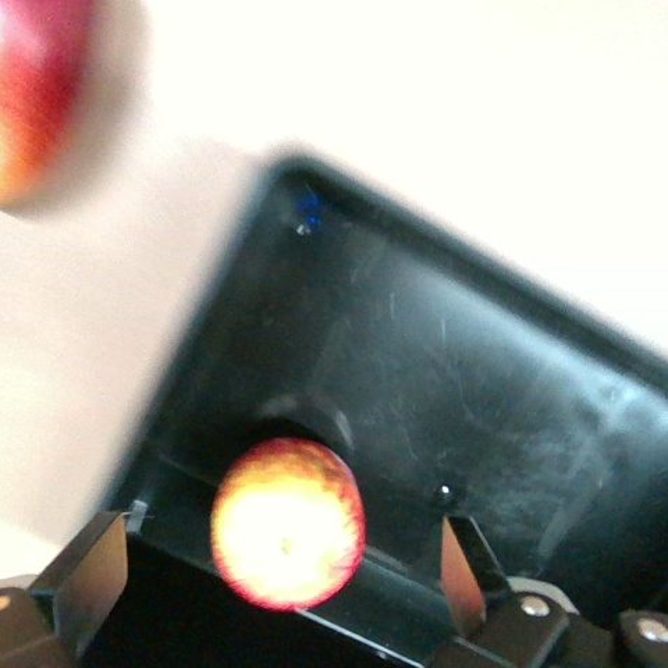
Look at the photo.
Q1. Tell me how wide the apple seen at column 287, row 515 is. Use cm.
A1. 7 cm

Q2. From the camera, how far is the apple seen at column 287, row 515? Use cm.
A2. 23 cm

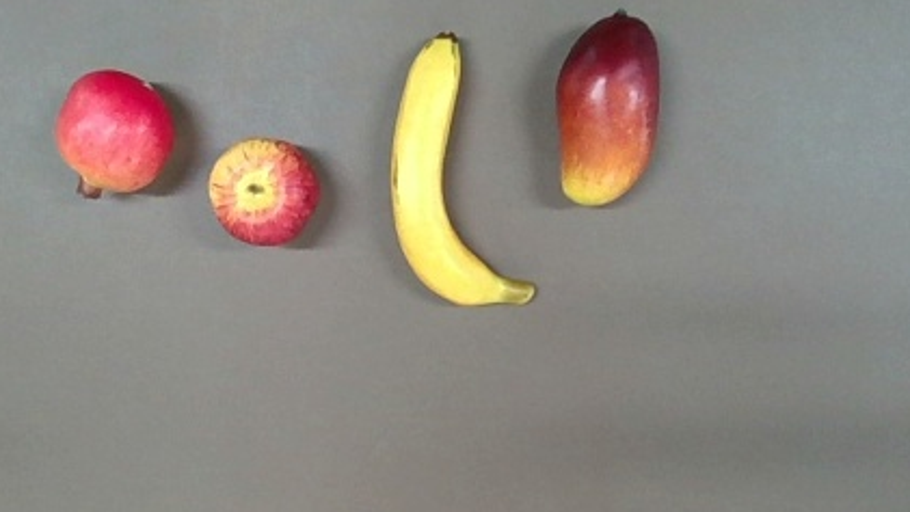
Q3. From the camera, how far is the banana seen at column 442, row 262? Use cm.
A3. 58 cm

